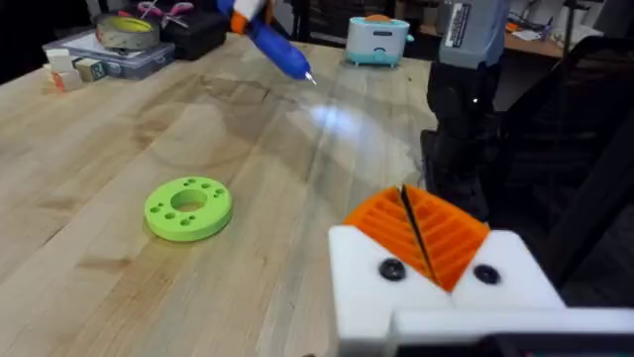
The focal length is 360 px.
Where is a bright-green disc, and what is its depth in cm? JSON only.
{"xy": [188, 204], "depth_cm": 40.3}
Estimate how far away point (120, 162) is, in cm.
45.8
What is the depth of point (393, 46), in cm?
79.6
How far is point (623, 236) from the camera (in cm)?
152.1
